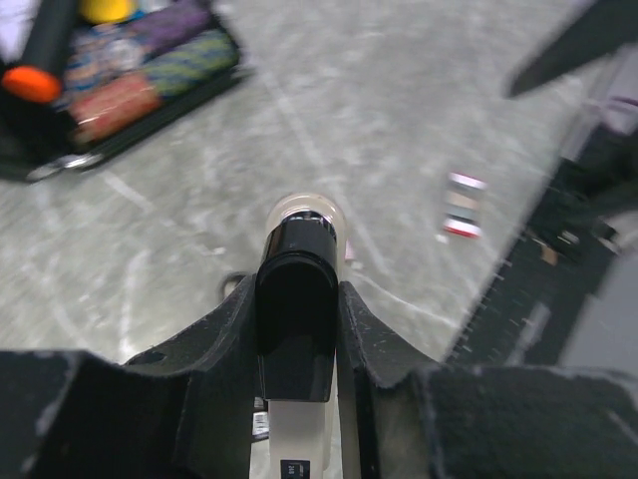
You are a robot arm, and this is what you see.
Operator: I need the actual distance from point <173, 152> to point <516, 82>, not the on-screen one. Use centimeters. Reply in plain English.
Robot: Close to 32.6 centimeters.
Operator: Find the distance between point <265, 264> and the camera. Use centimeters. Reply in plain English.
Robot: I'd say 12.7 centimeters.
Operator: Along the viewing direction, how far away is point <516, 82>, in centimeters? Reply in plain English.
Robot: 17.6 centimeters.
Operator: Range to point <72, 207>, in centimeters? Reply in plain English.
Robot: Looks like 36.7 centimeters.
